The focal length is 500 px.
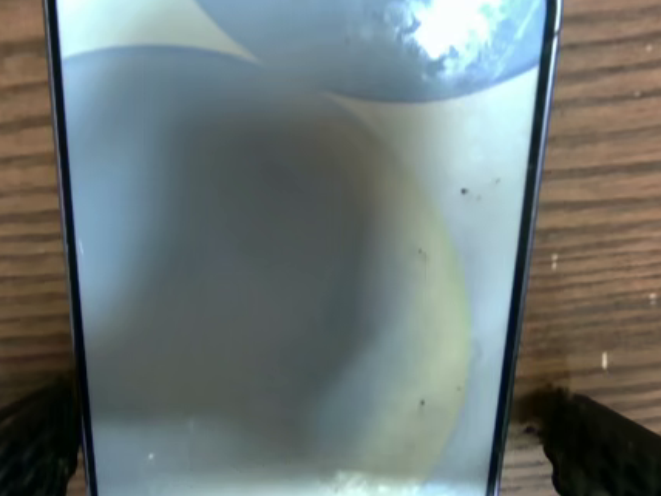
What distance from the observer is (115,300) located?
0.085 metres

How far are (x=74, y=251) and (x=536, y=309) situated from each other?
8.3 cm

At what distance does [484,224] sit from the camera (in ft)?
0.275

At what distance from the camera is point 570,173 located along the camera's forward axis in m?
0.088

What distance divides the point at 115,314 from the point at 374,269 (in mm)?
45

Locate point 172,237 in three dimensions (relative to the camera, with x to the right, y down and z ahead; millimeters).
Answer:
(-26, -2, 83)

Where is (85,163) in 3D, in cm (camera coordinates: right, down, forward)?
(-3.9, -1.4, 7.9)

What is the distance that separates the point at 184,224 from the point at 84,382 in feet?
0.117

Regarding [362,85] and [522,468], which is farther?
[522,468]

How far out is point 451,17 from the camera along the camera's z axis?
7.5 centimetres

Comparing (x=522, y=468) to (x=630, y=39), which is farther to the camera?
(x=522, y=468)

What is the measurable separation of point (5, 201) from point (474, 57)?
84mm

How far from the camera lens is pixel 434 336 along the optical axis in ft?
0.290

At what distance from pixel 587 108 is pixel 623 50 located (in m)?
0.011

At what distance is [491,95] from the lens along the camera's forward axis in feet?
0.258

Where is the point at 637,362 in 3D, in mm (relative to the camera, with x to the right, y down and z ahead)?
(58, 22, 97)

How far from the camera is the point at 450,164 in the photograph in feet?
0.267

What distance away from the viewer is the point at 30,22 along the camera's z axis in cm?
8.0

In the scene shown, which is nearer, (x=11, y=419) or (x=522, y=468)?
(x=11, y=419)

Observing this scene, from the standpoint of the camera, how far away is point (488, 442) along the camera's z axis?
9.4 centimetres

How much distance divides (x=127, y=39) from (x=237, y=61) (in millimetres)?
17
